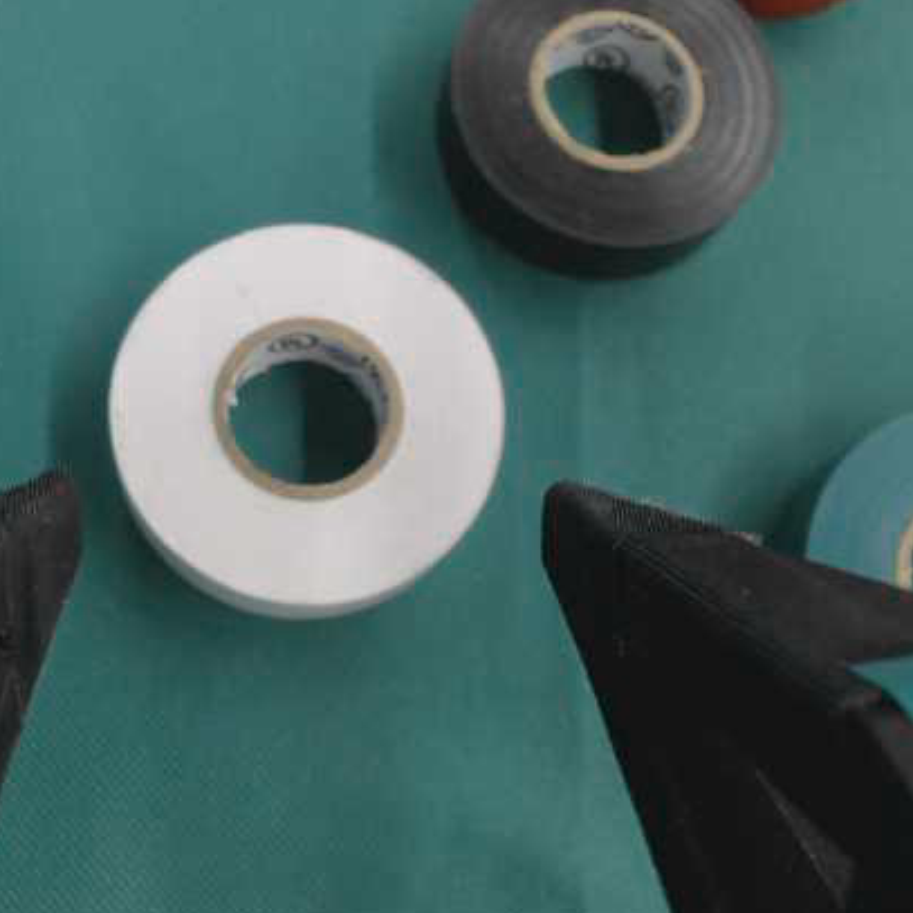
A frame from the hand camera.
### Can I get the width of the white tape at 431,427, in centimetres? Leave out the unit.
8

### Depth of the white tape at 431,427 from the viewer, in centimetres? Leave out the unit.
27

